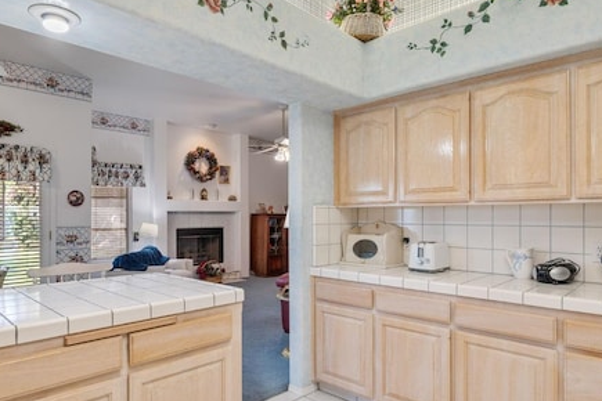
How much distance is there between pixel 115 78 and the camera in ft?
14.6

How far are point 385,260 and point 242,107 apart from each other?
3.73 m

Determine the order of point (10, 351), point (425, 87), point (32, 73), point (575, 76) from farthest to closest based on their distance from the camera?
point (32, 73), point (425, 87), point (575, 76), point (10, 351)

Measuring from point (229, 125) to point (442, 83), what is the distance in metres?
4.96

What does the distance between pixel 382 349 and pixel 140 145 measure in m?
5.25

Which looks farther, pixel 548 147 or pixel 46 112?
pixel 46 112

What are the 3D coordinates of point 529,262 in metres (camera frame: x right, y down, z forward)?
(1.24, 0.34, 2.31)

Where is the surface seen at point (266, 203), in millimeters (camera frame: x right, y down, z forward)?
(-762, 83, 8429)

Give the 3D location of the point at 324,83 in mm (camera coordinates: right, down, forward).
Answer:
(121, -652, 2286)

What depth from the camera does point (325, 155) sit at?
2.87 m

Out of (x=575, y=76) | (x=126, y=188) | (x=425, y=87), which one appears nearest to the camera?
(x=575, y=76)

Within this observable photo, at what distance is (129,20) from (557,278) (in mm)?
2322

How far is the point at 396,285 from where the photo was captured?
2311 millimetres

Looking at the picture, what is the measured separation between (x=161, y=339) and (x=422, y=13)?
8.16ft

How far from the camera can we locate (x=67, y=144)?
4571 millimetres

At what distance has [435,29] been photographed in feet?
7.54

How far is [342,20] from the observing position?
101 inches

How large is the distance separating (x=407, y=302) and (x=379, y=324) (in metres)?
0.23

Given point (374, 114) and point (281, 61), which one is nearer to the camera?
point (281, 61)

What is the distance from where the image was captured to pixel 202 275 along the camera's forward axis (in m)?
6.21

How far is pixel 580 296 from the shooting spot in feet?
6.03

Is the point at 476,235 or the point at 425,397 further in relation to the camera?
the point at 476,235

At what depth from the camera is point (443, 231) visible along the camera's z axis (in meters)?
2.76
